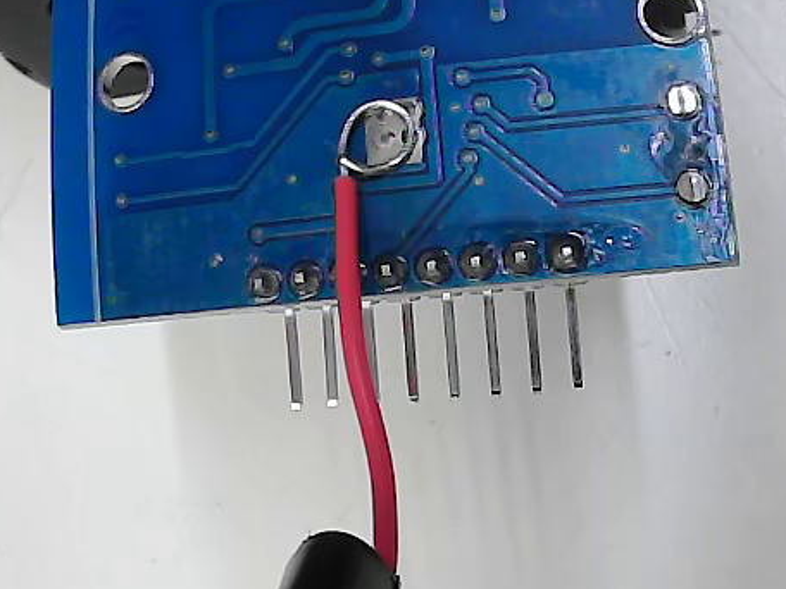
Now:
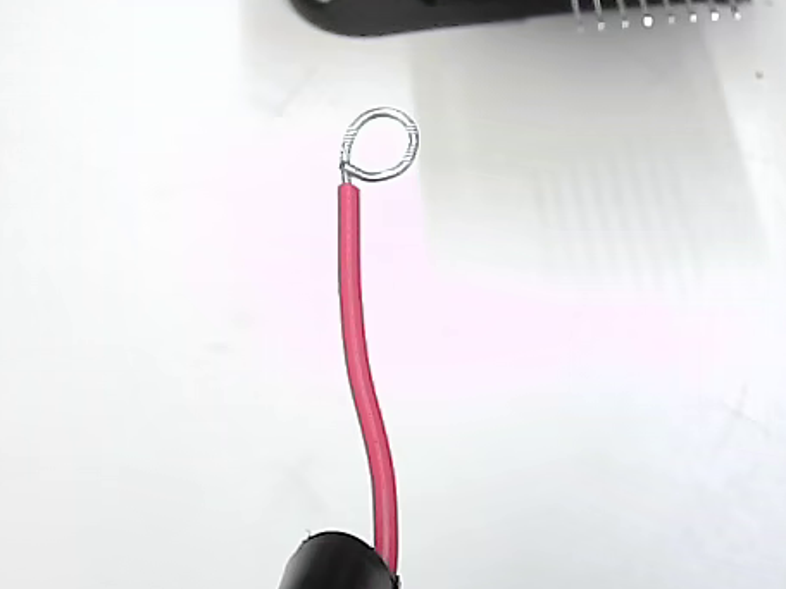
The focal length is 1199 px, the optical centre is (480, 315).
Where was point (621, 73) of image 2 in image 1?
hidden
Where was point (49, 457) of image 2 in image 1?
out of view
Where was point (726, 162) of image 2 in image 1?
[608, 353]
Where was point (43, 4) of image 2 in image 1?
out of view
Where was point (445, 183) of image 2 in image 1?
[204, 370]
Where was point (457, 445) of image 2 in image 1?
out of view
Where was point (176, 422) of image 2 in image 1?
out of view
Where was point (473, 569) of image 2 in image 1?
out of view
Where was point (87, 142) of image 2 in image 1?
out of view
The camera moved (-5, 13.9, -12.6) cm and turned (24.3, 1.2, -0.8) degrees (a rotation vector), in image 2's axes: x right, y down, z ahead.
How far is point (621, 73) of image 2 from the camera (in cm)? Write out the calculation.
Match in image 1: hidden, so can't triangulate
Depth ≈ 34.1 cm
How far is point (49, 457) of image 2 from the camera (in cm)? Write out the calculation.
Match in image 1: out of view, so can't triangulate
Depth ≈ 30.1 cm
